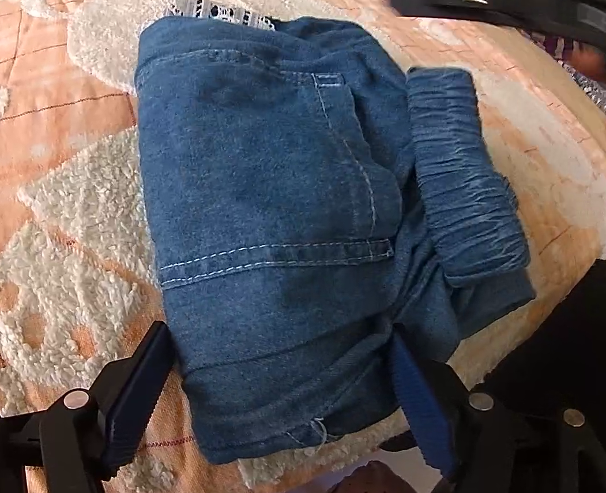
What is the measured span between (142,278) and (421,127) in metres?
0.127

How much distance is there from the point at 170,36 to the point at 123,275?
10.7cm

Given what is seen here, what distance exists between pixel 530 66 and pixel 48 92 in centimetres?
77.4

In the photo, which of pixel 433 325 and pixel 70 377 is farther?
pixel 433 325

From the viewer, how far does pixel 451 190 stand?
5.13 inches

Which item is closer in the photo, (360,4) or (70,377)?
(70,377)

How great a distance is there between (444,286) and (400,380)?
0.148 ft

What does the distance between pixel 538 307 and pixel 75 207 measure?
11.02 inches

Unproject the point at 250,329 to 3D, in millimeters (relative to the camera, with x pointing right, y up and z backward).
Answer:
(-15, -24, -101)

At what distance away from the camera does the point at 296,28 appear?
0.195m

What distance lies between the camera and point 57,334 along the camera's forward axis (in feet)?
0.326

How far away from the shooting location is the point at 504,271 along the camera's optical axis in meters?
0.124

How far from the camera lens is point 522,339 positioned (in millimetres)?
206

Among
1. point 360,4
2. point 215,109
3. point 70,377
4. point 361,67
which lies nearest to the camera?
point 70,377

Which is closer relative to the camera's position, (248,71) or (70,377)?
(70,377)

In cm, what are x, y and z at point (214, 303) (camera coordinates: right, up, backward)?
(-2.6, -1.7, -10.3)

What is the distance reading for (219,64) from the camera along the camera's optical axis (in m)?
0.126

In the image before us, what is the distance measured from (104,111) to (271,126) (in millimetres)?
92

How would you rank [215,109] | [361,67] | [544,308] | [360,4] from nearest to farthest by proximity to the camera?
1. [215,109]
2. [361,67]
3. [544,308]
4. [360,4]

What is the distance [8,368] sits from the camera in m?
0.086

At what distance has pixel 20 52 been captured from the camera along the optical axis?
15.5 cm

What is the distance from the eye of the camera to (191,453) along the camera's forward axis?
0.348 feet

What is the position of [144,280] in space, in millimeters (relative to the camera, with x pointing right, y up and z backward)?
(-57, -12, -119)
